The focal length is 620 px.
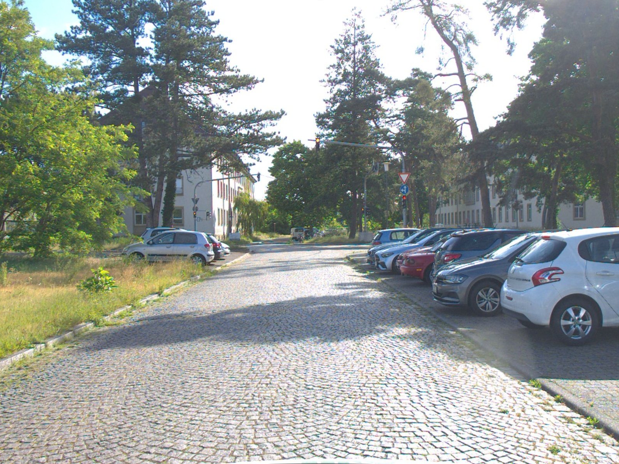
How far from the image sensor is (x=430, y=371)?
267 inches

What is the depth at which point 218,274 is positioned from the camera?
23443 mm

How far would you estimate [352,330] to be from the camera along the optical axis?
31.3 ft

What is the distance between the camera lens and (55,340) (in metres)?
9.19

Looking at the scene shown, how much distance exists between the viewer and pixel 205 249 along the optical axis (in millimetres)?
25843

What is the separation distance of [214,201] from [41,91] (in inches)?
2043

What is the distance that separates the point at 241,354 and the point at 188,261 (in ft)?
53.3

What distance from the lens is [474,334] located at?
30.5ft

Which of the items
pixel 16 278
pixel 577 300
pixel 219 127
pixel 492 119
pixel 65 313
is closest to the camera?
pixel 577 300

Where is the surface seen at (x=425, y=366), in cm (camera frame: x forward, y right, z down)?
(704, 131, 145)

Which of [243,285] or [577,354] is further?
[243,285]

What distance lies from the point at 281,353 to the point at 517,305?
3.48 metres

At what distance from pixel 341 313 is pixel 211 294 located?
5.09 m

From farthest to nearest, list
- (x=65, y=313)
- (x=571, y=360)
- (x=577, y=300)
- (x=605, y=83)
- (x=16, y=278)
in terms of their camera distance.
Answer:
(x=605, y=83) → (x=16, y=278) → (x=65, y=313) → (x=577, y=300) → (x=571, y=360)

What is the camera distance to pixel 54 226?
83.4 feet

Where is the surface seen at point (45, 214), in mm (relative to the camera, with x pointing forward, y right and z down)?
(23033, -9694, -630)

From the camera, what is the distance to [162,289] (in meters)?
15.6

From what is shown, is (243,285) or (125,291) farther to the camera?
(243,285)

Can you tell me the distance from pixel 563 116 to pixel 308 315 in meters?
19.6

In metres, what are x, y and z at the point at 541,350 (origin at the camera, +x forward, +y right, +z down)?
(8.11, 3.02, 1.48)

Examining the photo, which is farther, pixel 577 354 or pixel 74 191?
pixel 74 191

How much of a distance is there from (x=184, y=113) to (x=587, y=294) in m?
42.5

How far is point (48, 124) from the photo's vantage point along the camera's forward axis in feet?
83.0
